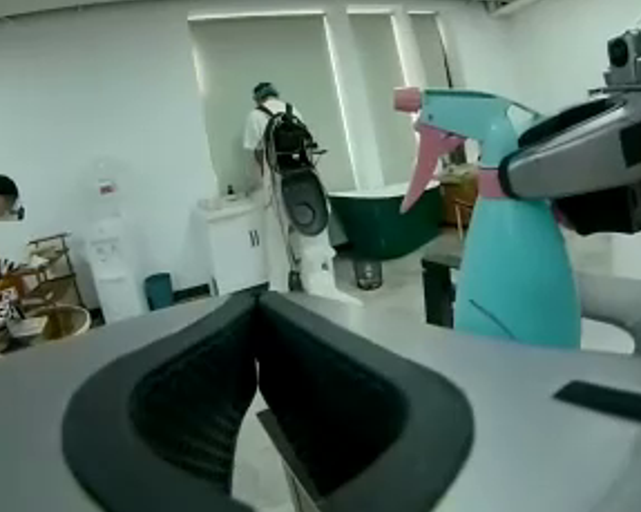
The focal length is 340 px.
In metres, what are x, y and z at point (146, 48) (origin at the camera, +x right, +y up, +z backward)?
(-1.370, 1.599, -2.074)

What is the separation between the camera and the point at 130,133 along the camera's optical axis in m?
2.221

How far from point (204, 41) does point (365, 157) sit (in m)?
1.937

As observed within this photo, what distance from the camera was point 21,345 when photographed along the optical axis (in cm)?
136.8

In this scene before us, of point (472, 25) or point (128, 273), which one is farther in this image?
point (472, 25)

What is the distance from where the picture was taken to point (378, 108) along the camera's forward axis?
3366mm

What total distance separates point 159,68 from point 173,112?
1.307 ft

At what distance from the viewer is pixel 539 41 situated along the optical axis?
12.185ft

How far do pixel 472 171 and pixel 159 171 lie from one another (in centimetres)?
281.8

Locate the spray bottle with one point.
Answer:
(508, 249)

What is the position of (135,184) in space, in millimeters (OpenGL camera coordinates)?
(-1440, 492, -2351)

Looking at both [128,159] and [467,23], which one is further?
[467,23]

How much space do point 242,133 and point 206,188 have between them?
59.6cm

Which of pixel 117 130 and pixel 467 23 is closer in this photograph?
pixel 117 130

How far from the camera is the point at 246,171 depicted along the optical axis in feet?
9.293

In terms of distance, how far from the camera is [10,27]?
57.74 inches

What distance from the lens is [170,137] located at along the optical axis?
238.8 cm

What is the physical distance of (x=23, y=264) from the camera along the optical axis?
5.786ft
